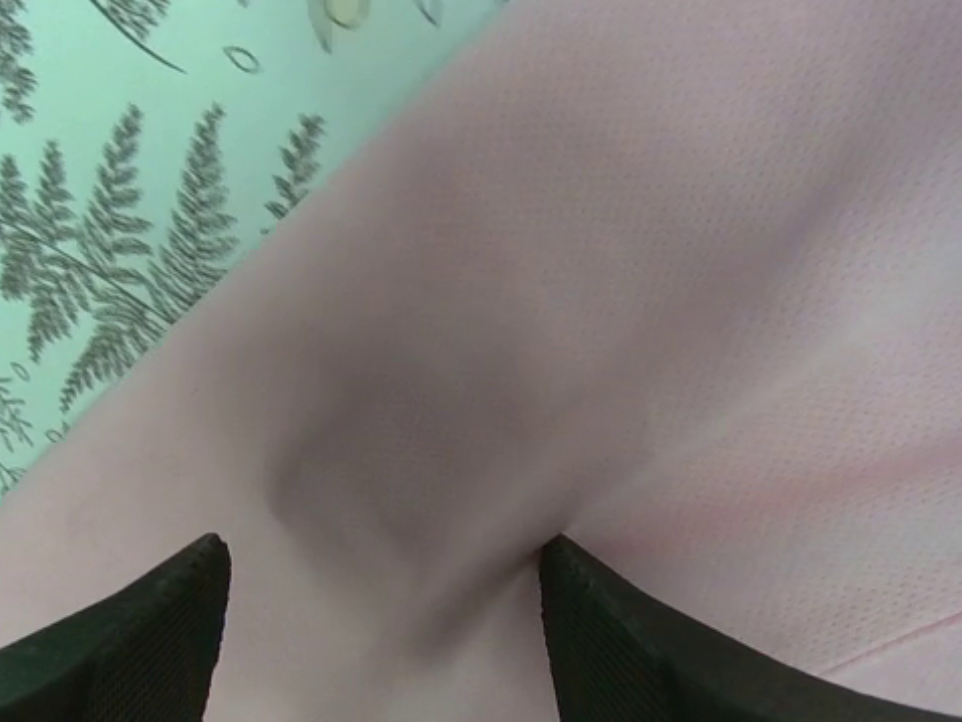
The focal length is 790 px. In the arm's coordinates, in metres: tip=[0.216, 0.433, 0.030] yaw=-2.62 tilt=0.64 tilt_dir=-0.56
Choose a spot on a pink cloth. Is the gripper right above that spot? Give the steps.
Pink cloth: pixel (667, 290)
Where the gripper would land: (397, 534)
Offset right in the picture ≈ 0.046 m
Offset up in the picture ≈ 0.050 m
Picture right, in the arm's axes = (cos(yaw), sin(yaw)) = (cos(-2.62), sin(-2.62)) = (-0.867, -0.498)
Picture up, in the arm's axes = (-sin(yaw), cos(yaw)) = (0.498, -0.867)
Move = offset right × picture right + offset up × picture up = 0.046 × (-0.867, -0.498) + 0.050 × (0.498, -0.867) = (-0.015, -0.066) m
Goal = tip + move = (0.216, 0.433) + (-0.015, -0.066) = (0.201, 0.367) m
Distance to move = √((-0.015)² + (-0.066)²) = 0.068 m
Lined up (within 0.02 m)? 0.068 ≥ 0.02, so no
